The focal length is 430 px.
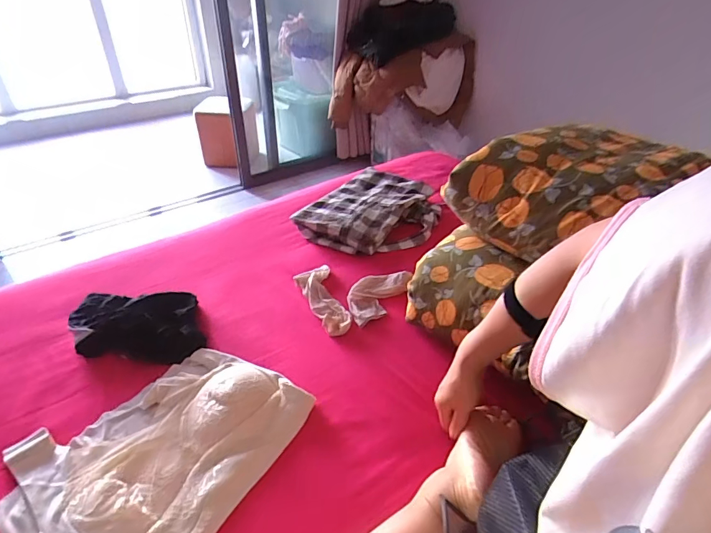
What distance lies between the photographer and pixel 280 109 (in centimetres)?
225.2

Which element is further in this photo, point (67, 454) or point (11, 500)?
point (67, 454)

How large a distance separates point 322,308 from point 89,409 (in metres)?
0.37

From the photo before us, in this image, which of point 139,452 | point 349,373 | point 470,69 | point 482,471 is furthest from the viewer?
point 470,69

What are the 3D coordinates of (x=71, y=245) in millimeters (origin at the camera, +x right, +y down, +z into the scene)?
(-1160, -88, 1774)

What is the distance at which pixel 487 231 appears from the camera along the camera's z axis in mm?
636

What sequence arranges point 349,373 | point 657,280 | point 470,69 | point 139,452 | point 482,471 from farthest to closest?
point 470,69 > point 349,373 > point 139,452 > point 482,471 > point 657,280

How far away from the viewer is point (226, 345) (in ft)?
2.31

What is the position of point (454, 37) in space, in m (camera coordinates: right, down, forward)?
(0.459, -1.058, 2.006)

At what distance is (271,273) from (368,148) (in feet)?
5.27

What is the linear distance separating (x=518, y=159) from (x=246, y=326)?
0.51 meters

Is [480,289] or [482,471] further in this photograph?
[480,289]

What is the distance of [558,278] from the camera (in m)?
0.43

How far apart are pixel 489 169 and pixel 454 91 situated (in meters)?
1.67

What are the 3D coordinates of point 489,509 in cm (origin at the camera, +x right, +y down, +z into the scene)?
(12.5, 22.7, 40.5)

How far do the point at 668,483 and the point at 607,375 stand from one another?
9.6 centimetres

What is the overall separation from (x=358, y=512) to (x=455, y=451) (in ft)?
0.45

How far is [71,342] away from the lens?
68.1 cm

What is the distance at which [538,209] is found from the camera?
0.57m

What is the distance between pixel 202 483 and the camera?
0.52m

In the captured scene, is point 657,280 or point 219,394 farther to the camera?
point 219,394

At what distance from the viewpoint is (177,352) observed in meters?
0.69

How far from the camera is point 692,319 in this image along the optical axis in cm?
22.4
